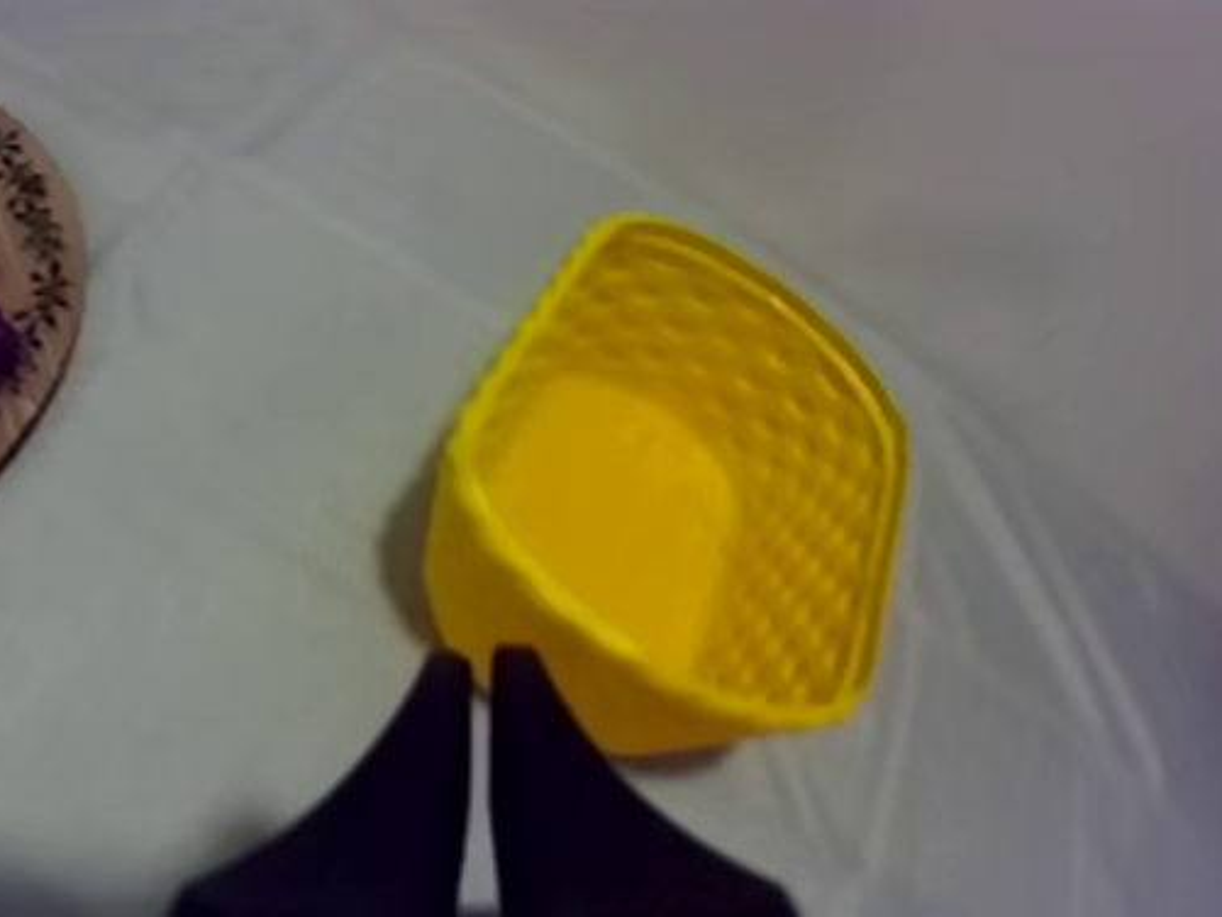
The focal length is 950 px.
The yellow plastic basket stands 0.106 meters high.
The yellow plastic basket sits 0.476 meters from the camera.
